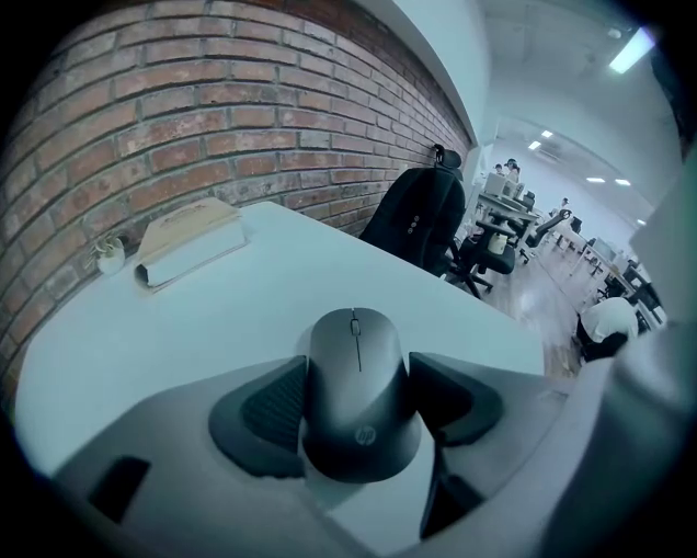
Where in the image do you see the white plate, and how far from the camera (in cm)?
This image doesn't seem to have a white plate in it.

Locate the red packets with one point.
I'd need a view that shows the red packets, and this one doesn't.

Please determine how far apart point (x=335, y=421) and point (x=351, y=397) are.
A straight line from point (x=335, y=421) to point (x=351, y=397) would be 1.4 centimetres long.

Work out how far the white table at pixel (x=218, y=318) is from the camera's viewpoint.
The estimated depth of the white table at pixel (x=218, y=318) from the camera is 13.2 centimetres.

